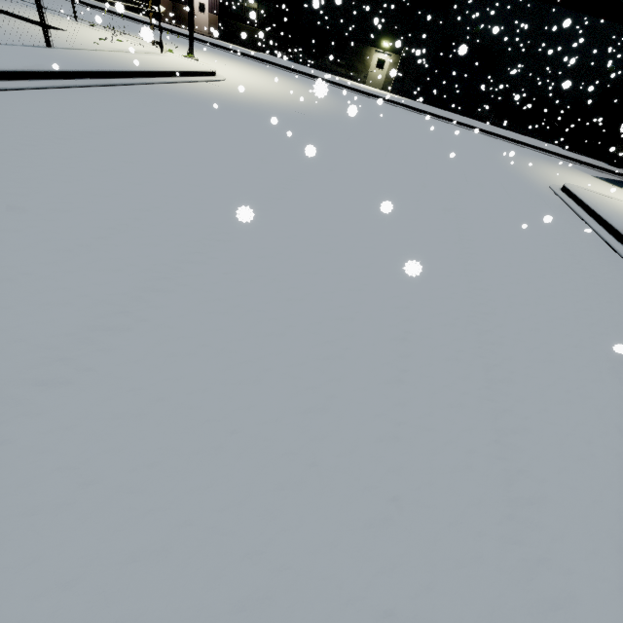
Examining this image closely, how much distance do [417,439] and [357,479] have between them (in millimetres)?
678

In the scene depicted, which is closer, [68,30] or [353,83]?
[68,30]

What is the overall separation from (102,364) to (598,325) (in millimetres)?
6717

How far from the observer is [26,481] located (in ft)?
6.14

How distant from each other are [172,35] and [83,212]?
2832 cm

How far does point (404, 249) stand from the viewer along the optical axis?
5363mm

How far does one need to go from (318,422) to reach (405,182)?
25.5 feet

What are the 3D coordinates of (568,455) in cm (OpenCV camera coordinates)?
(241, 135, 293)

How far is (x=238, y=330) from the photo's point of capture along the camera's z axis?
123 inches

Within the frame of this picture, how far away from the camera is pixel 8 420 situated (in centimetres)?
208

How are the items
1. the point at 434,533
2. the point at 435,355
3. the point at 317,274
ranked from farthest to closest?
the point at 317,274 > the point at 435,355 > the point at 434,533

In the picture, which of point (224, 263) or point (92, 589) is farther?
point (224, 263)

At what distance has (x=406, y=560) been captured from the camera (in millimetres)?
2006

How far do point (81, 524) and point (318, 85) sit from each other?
4632mm

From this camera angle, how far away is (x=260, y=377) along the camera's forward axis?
9.12 feet

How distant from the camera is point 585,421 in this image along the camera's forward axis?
3.30 m

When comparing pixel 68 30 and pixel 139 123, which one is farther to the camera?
pixel 68 30

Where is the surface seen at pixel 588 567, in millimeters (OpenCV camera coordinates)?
(1981, 1828, 2229)

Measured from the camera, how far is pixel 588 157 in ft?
85.7

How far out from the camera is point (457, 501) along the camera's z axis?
2354 mm

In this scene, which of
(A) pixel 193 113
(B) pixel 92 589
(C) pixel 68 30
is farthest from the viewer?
(C) pixel 68 30

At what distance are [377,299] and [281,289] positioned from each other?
4.14 ft

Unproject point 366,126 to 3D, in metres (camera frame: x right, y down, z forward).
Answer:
(2.40, -8.11, 13.62)
